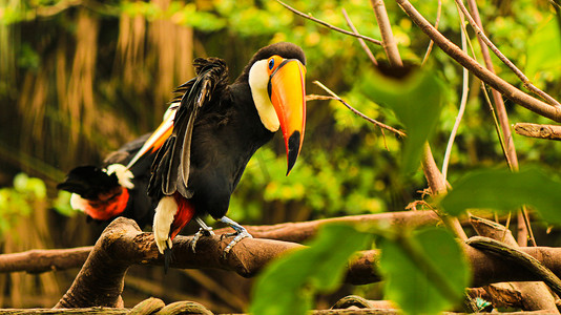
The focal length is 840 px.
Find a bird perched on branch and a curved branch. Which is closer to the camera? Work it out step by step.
Bird perched on branch: pixel (224, 138), depth: about 139.3 cm
Curved branch: pixel (209, 255), depth: about 111.8 cm
Compare the depths: 111.8 < 139.3
Closer: curved branch
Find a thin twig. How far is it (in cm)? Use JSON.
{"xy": [461, 105], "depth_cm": 119.9}
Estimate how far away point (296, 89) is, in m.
1.337
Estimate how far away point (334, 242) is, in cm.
60.8
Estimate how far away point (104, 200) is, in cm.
174.6
